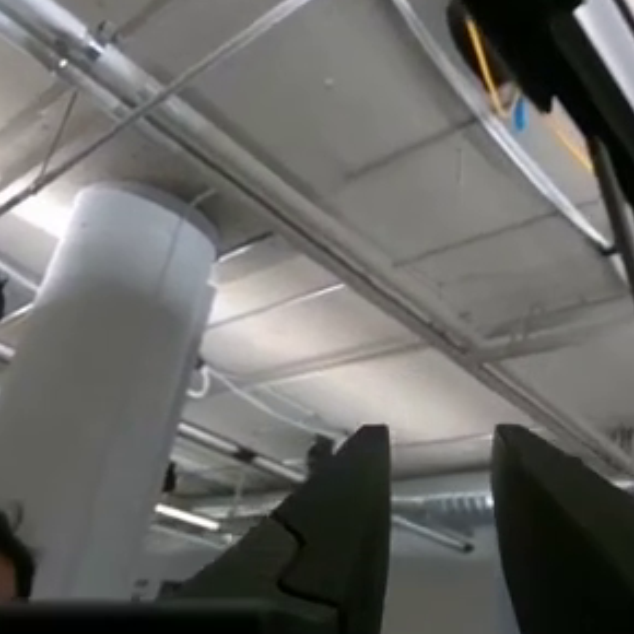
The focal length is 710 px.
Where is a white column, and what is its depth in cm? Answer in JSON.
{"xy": [71, 458], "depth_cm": 255.8}
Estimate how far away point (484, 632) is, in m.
5.241
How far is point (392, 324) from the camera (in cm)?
382.1
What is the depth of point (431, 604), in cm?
546.9
